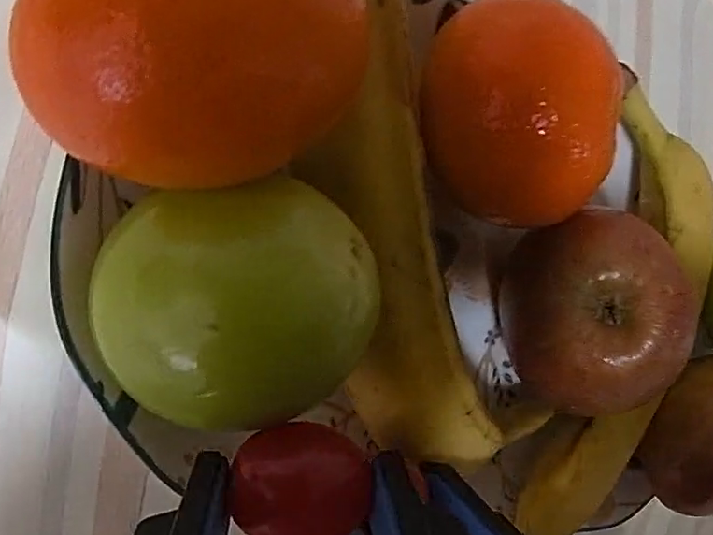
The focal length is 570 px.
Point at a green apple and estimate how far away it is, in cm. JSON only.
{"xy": [231, 304], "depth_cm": 9.8}
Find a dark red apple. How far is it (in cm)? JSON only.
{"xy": [599, 309], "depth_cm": 13.2}
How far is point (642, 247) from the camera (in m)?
0.129
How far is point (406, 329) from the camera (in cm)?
13.6
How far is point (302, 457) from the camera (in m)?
0.111
